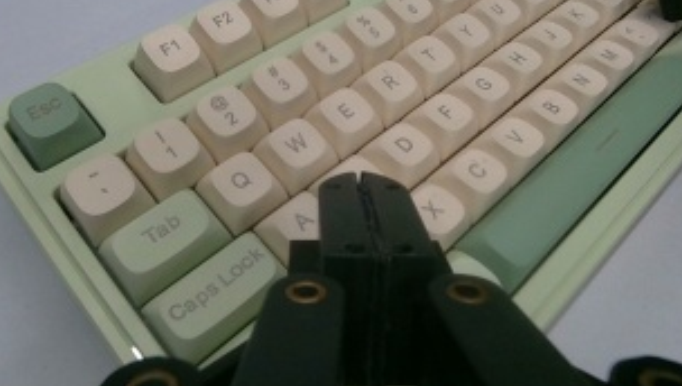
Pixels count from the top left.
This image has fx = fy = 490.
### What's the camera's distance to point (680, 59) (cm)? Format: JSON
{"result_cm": 17.6}

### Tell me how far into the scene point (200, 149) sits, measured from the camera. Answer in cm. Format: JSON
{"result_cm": 12.5}

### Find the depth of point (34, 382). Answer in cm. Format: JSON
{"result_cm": 12.0}

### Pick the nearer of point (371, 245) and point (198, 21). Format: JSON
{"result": "point (371, 245)"}

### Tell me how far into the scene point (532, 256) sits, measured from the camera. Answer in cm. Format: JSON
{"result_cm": 12.8}

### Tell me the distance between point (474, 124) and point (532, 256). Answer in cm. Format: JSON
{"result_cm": 4.3}

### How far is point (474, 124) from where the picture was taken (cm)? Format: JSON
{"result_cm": 14.8}

